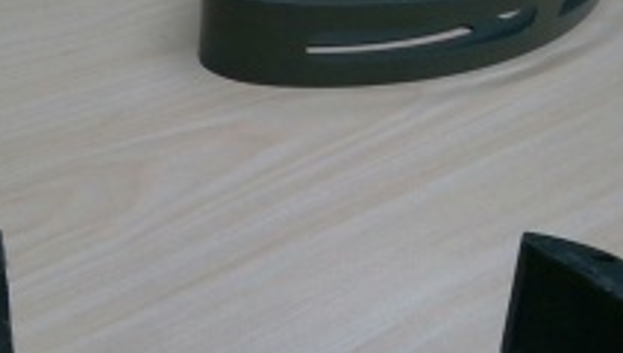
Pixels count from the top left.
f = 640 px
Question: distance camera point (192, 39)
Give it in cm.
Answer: I'd estimate 31.9 centimeters.

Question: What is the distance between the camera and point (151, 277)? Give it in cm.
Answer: The depth is 20.3 centimeters.

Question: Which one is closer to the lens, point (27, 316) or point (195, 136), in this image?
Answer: It looks like point (27, 316) is nearer.

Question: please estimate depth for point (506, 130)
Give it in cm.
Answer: Looks like 29.0 centimeters.

